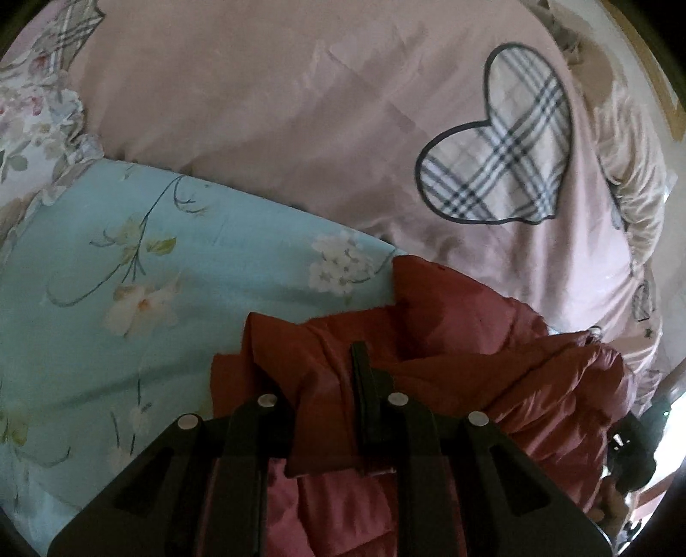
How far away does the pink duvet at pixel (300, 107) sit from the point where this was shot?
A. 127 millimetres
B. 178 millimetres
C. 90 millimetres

B.

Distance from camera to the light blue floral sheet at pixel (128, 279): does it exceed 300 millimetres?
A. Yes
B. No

B.

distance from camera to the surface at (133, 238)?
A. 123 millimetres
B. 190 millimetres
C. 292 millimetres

B.

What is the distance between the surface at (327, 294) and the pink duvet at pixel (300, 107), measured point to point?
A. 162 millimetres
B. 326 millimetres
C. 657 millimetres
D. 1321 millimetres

A.

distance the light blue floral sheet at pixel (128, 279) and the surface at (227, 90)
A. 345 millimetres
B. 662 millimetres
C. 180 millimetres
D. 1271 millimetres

C.

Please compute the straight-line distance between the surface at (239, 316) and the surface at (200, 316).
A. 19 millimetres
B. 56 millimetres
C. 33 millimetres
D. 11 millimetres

C.

